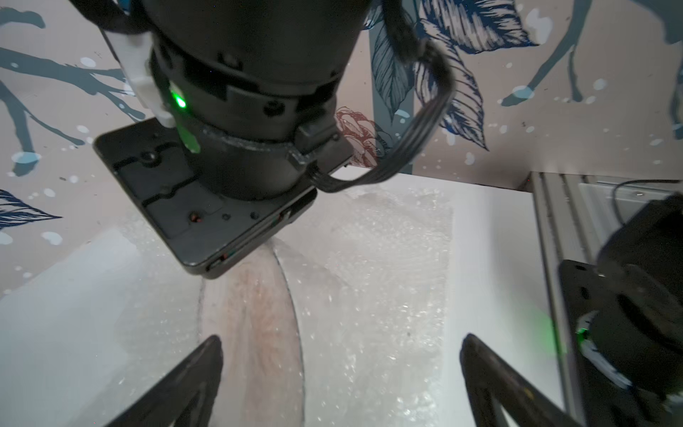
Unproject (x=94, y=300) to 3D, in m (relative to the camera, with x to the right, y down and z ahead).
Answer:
(-0.353, 0.123, 0.342)

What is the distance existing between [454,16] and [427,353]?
1.402 feet

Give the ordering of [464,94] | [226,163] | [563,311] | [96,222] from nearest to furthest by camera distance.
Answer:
1. [226,163]
2. [563,311]
3. [464,94]
4. [96,222]

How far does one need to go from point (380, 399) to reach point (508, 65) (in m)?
0.452

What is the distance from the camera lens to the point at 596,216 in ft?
1.136

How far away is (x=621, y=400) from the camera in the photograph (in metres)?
0.194

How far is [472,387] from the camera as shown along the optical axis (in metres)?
0.086

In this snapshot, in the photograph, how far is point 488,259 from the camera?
1.024 ft

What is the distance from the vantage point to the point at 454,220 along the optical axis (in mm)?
370

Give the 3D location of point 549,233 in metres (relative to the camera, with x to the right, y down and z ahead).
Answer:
(0.294, 0.032, 0.336)

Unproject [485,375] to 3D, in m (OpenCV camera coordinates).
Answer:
(0.048, 0.051, 0.079)

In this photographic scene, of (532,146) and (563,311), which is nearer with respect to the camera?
(563,311)

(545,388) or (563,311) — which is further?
(563,311)

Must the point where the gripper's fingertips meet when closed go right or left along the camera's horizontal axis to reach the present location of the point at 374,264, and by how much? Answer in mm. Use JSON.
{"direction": "right", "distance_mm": 47}

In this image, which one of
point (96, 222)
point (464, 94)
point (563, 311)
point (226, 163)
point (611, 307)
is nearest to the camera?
point (226, 163)

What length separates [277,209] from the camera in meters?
0.111

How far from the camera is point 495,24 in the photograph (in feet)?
1.122

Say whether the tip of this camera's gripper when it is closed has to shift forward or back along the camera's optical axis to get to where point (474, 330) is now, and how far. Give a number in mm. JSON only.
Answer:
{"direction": "forward", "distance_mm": 155}

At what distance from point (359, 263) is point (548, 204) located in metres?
0.315

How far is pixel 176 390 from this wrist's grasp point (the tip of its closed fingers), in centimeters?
5.4

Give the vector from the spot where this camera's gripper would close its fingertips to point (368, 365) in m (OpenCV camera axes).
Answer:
(0.027, 0.095, 0.141)

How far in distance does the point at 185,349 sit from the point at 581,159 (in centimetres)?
64.0

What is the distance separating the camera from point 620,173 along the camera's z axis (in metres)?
0.395

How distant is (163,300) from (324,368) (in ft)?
0.807

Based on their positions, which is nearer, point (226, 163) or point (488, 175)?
point (226, 163)

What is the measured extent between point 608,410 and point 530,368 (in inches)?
1.98

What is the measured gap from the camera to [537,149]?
0.420 meters
